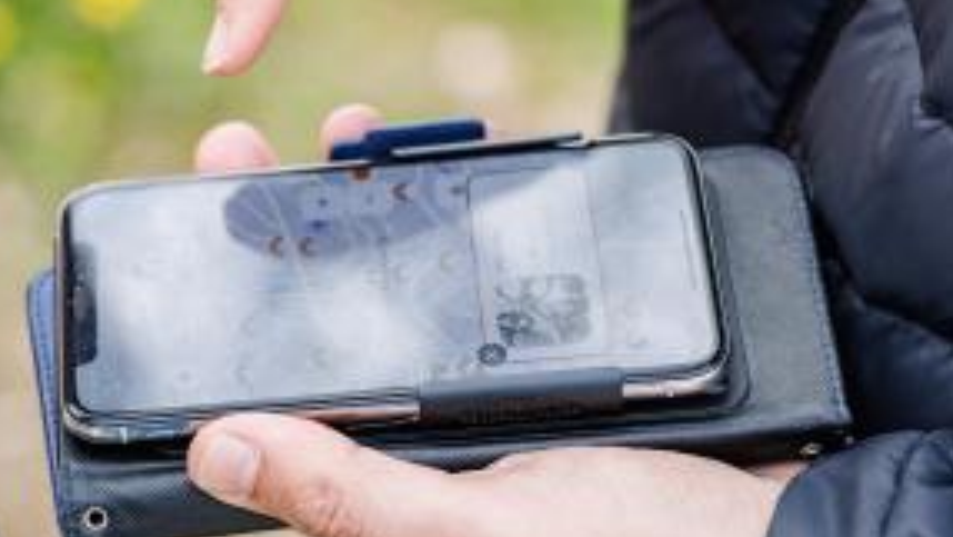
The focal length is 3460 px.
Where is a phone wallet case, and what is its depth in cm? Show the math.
Location: (714, 425)
Edge pixels: (54, 491), (828, 318)
Size in the image = √((828 − 54)² + (491 − 318)²) = 793 px
Real size ≈ 15.1 cm
Depth = focal length × real size ÷ size in the image = 3460 × 15.1 ÷ 793 = 65.9 cm
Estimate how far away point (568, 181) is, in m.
0.682
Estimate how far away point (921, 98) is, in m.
0.625
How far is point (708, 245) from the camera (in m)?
0.661
